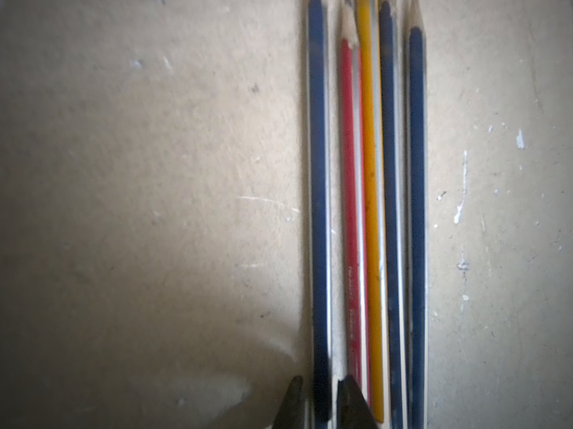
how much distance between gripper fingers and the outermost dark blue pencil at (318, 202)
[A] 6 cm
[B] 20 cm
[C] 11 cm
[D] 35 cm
[A] 6 cm
